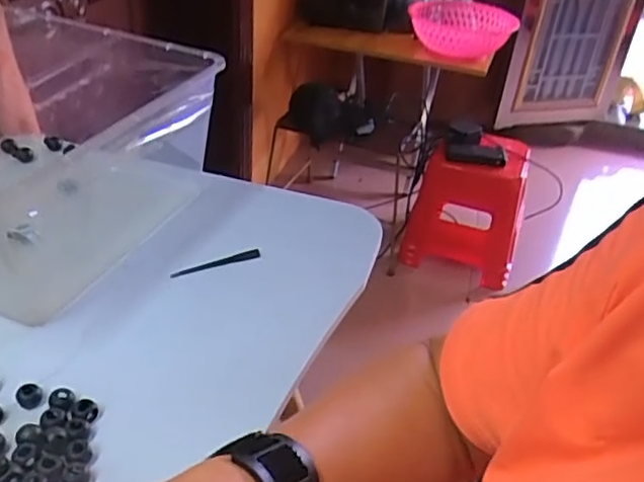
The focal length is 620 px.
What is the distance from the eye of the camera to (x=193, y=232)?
2.005 ft

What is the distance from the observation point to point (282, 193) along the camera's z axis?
0.694 metres

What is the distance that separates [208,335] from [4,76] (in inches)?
17.93

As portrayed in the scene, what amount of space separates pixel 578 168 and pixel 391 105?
1.055 metres

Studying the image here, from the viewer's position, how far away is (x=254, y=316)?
581 mm

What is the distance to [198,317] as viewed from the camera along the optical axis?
0.566 metres

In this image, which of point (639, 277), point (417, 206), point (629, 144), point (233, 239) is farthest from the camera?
point (629, 144)

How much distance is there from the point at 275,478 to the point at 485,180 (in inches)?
54.07

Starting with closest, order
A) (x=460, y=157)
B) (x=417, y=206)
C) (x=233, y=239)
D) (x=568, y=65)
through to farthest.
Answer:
(x=233, y=239) < (x=460, y=157) < (x=417, y=206) < (x=568, y=65)

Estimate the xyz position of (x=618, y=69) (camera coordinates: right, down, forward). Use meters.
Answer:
(1.060, -0.614, 2.235)

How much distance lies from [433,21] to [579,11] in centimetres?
60.0

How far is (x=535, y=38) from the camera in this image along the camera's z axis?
1922mm

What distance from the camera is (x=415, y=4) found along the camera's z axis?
4.998ft

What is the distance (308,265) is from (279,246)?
0.034 m

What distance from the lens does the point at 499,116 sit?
2.124 meters

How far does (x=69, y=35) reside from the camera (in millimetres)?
723

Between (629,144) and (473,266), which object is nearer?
(473,266)

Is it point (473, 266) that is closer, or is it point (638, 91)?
point (473, 266)

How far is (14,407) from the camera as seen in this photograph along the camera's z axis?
454 millimetres

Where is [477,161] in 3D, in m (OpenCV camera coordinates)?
(0.389, -0.199, 1.564)

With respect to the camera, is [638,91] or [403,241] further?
[638,91]

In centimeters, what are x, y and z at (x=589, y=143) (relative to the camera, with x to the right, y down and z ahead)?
(98.6, -36.0, 230.1)

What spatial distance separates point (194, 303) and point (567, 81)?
191.2cm
